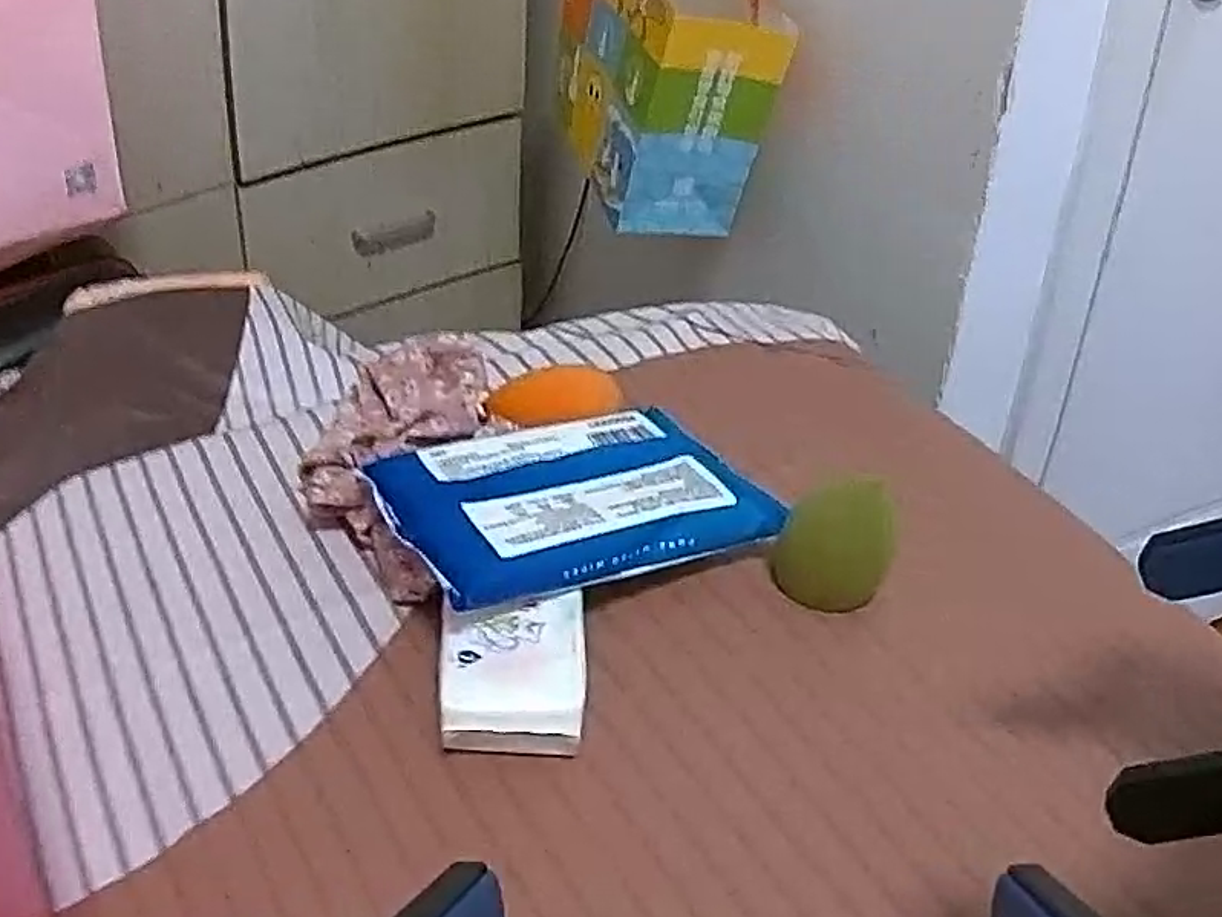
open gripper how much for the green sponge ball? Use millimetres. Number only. 39
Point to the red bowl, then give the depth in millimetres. No red bowl visible.
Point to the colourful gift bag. (x=676, y=106)
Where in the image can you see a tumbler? Can't see any tumbler.
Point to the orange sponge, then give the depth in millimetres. (x=553, y=389), 422 mm
